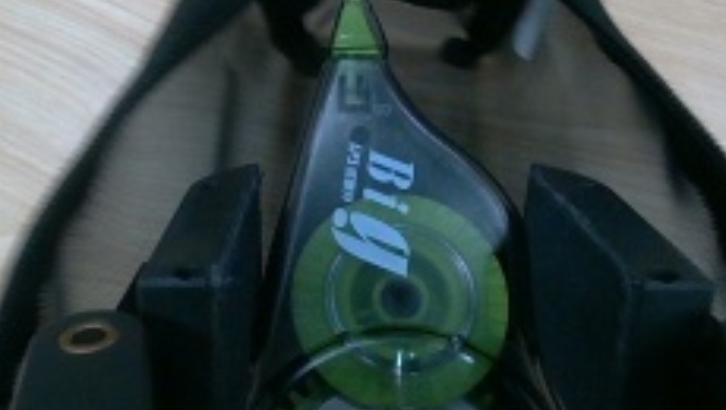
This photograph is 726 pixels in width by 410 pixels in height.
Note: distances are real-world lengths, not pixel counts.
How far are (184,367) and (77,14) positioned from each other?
163 millimetres

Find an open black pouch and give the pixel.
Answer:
(130,111)

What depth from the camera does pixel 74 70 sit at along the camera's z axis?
0.192 meters

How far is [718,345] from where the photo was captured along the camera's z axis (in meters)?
0.070

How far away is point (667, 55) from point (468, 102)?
0.197 feet

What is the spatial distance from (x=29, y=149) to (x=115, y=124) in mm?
25

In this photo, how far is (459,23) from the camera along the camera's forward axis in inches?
7.89

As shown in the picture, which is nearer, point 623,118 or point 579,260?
point 579,260

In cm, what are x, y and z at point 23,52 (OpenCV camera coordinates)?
(-9.9, -4.5, 19.4)

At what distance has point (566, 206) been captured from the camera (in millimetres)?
88

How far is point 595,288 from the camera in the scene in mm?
79

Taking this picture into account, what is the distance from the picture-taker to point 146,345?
0.218 ft

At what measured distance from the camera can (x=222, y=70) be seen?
192 millimetres

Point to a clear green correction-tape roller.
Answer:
(389, 272)

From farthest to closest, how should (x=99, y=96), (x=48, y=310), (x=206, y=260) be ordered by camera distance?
(x=99, y=96) → (x=48, y=310) → (x=206, y=260)

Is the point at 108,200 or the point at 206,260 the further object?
the point at 108,200

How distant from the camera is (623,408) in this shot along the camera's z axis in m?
0.075

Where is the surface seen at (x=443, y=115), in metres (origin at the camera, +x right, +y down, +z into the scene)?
(0.022, -0.025, 0.189)

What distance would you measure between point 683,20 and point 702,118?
33mm
